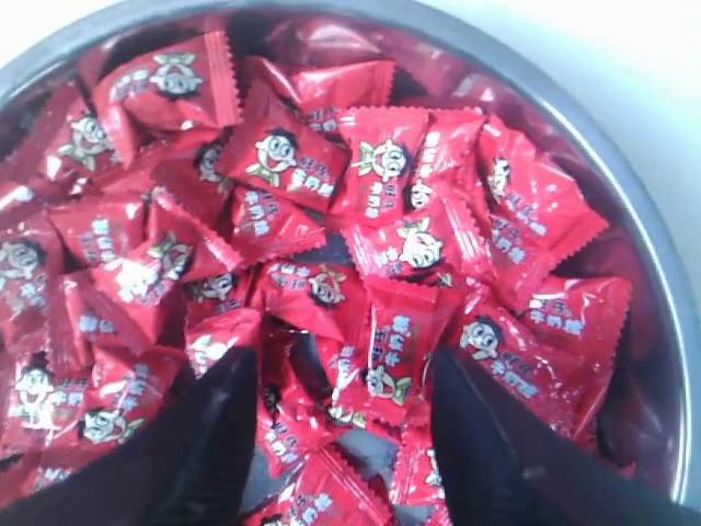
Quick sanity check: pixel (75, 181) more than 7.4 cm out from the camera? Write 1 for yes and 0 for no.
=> 1
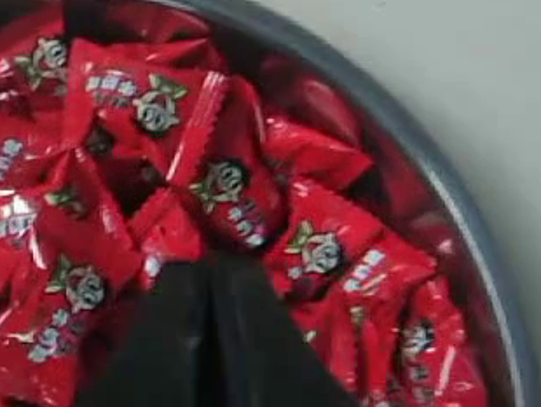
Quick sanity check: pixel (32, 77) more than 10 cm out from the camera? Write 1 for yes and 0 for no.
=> 1
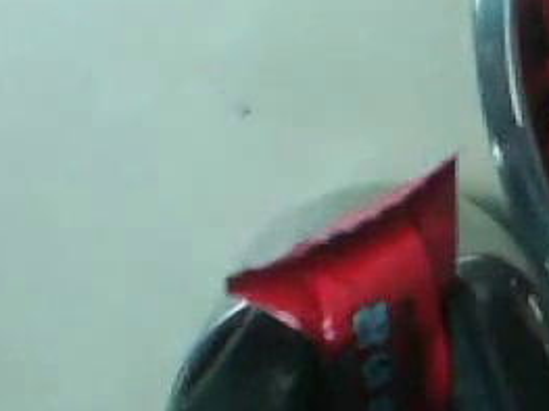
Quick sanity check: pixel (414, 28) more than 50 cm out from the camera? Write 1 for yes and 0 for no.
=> 0
